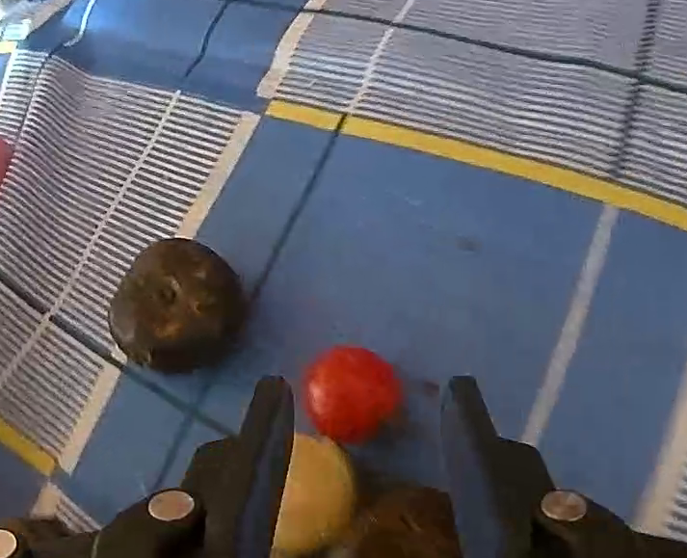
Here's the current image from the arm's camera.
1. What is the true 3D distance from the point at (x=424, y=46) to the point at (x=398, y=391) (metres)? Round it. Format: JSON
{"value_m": 0.13}
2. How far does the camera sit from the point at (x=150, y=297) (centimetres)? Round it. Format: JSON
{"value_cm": 17}
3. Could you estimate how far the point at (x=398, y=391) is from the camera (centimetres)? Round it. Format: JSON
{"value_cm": 15}
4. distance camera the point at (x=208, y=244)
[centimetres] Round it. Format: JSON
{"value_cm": 20}
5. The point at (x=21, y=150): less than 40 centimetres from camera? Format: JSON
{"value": true}
